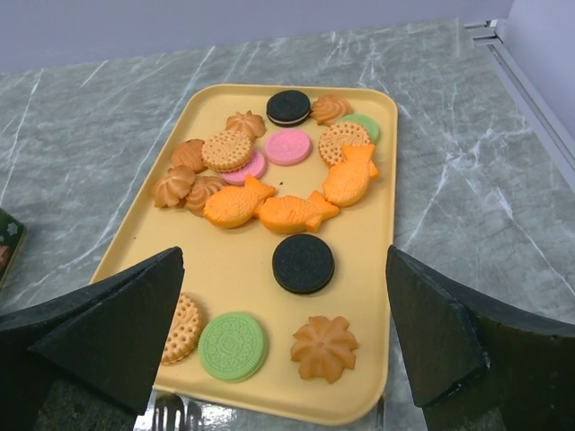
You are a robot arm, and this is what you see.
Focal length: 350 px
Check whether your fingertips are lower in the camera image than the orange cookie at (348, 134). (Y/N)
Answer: Y
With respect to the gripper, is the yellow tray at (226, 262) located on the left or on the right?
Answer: left
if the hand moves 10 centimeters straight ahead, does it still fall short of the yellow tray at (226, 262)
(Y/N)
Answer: N
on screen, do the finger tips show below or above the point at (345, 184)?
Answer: below
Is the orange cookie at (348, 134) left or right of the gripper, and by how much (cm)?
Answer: right by 5.3 centimeters
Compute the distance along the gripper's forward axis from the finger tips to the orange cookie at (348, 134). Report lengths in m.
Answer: 0.181 meters
